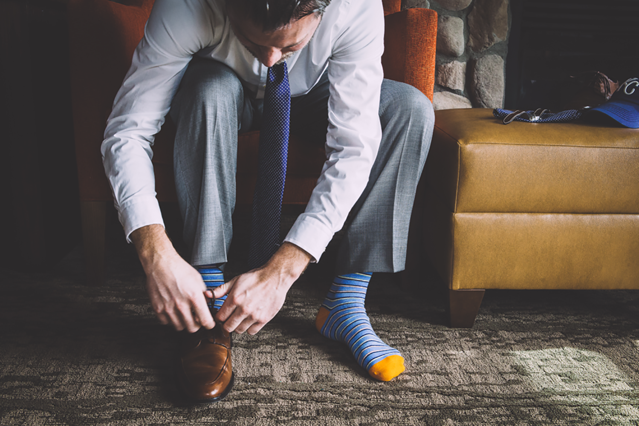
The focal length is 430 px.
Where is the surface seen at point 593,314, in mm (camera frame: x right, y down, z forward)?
(648, 239, 1007)

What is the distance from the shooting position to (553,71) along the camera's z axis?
69.8 inches

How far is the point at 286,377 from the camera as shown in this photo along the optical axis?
0.74 m

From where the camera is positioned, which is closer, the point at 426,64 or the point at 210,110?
the point at 210,110

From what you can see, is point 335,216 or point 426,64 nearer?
point 335,216

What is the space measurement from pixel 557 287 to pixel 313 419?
2.00 ft

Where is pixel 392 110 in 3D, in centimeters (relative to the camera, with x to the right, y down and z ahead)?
(14, -20, 84)

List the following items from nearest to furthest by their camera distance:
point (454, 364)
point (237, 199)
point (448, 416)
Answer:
point (448, 416), point (454, 364), point (237, 199)

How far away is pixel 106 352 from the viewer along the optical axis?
30.8 inches

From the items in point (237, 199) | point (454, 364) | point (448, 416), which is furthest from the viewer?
point (237, 199)

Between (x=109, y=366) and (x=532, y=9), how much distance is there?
6.29ft

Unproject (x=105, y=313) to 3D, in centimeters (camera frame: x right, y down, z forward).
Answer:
(-47, 22, 93)

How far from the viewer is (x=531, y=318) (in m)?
0.98

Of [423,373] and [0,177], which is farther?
[0,177]

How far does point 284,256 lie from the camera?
0.65 metres

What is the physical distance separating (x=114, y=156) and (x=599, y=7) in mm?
1949

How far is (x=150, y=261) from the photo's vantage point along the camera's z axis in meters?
0.62

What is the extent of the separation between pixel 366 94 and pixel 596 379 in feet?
2.13

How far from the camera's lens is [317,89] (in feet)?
3.00

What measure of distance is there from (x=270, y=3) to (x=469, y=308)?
28.1 inches

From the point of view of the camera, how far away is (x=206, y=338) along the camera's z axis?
742 millimetres

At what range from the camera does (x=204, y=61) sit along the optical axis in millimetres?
791

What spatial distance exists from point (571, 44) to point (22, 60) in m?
1.93
